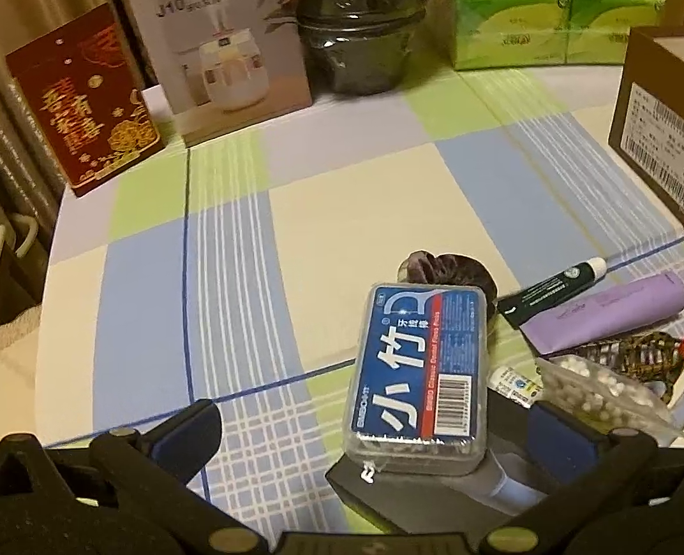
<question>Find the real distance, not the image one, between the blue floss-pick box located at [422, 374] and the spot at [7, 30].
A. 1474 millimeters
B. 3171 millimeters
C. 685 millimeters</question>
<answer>A</answer>
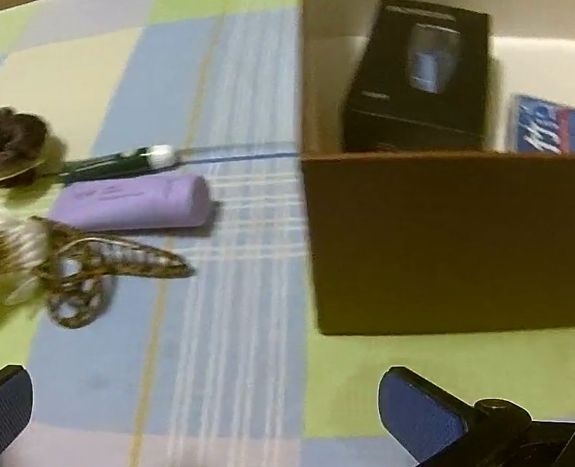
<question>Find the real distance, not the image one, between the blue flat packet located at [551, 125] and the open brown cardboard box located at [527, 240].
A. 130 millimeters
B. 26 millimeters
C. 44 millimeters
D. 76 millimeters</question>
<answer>A</answer>
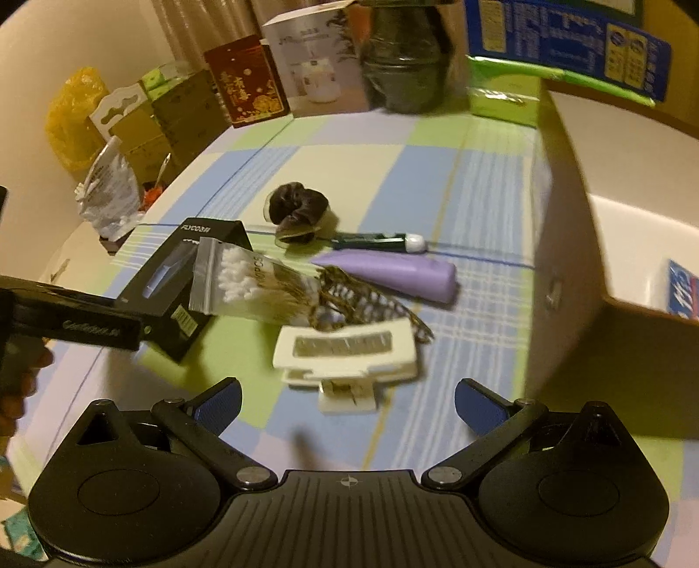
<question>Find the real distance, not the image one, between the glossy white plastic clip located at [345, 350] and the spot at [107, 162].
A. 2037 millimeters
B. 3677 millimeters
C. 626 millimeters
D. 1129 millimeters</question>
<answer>D</answer>
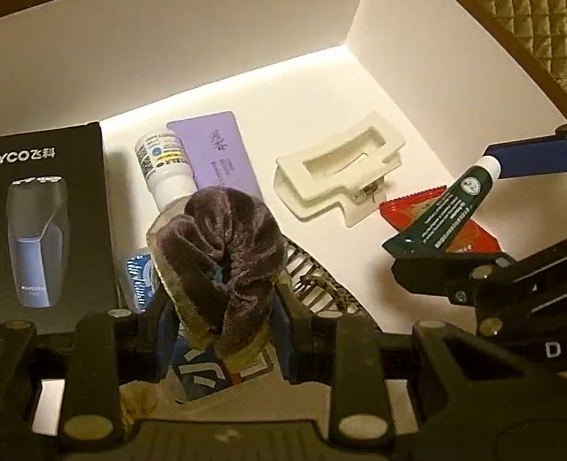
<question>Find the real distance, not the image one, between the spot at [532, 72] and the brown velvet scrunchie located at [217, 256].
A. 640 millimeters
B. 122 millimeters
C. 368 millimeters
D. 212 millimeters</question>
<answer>D</answer>
